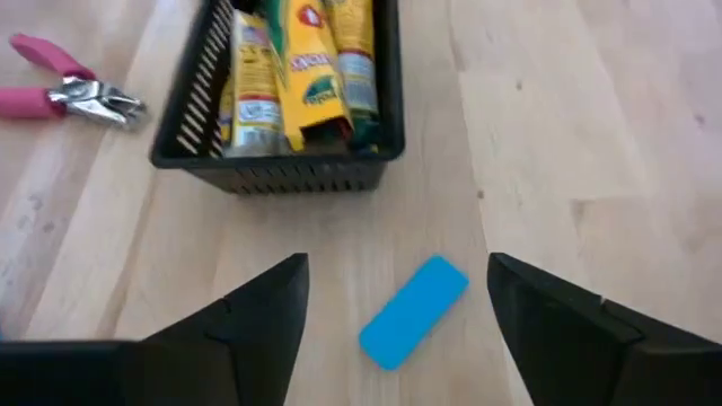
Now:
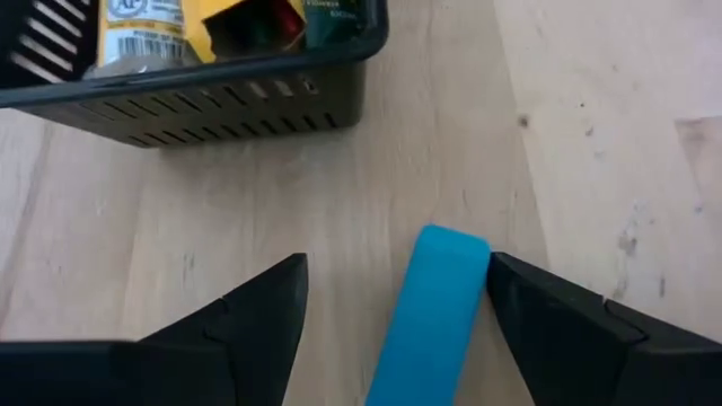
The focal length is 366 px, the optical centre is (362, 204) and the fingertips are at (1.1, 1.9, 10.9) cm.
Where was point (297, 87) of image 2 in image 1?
[349, 168]
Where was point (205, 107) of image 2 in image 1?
[291, 175]
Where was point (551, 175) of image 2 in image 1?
[495, 228]
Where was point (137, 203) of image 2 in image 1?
[221, 231]
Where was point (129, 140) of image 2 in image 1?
[228, 189]
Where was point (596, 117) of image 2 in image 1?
[524, 195]
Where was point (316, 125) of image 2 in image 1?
[351, 187]
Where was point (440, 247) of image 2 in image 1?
[434, 269]
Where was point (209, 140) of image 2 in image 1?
[276, 192]
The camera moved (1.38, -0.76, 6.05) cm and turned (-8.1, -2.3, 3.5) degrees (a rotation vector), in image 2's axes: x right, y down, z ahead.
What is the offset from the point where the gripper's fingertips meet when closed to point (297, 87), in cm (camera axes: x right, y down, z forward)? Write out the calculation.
In image 1: (349, 168)
Lens distortion: small
Corrected for the turn = (349, 168) rotated by (8.1, 2.3, -3.5) degrees = (360, 115)
Disparity in x = 360 - 297 = 63 px
Pixels from centre = 360 - 362 = -2 px
Depth = (focal length * move right - pixels from centre * move ahead) / disparity = (366 * 1.38 - (-2) * 6.05) / 63 = (505.08 - (-12.1)) / 63 = 517.18 / 63 = 8.2 cm
Right of the camera = (x - centre x) * depth / focal length = (297 - 362) * 8.2 / 366 = -1.5 cm
Down from the camera = (y - centre y) * depth / focal length = (87 - 204) * 8.2 / 366 = -2.6 cm
From the fingertips = (right, down, depth) - fingertips = (-1.5, -2.6, 8.2) - (1.1, 1.9, 10.9) = (-2.6, -4.5, -2.7) cm
Is that point where the fingertips would close? no
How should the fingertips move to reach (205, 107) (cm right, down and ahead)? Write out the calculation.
In image 1: (291, 175)
Lens distortion: small
Corrected for the turn = (291, 175) rotated by (8.1, 2.3, -3.5) degrees = (302, 126)
Disparity in x = 302 - 205 = 97 px
Pixels from centre = 302 - 362 = -60 px
Depth = (focal length * move right - pixels from centre * move ahead) / disparity = (366 * 1.38 - (-60) * 6.05) / 97 = (505.08 - (-363)) / 97 = 868.08 / 97 = 8.9 cm
Right of the camera = (x - centre x) * depth / focal length = (205 - 362) * 8.9 / 366 = -3.8 cm
Down from the camera = (y - centre y) * depth / focal length = (107 - 204) * 8.9 / 366 = -2.4 cm
From the fingertips = (right, down, depth) - fingertips = (-3.8, -2.4, 8.9) - (1.1, 1.9, 10.9) = (-4.9, -4.3, -2.0) cm
Is that point where the fingertips would close? no
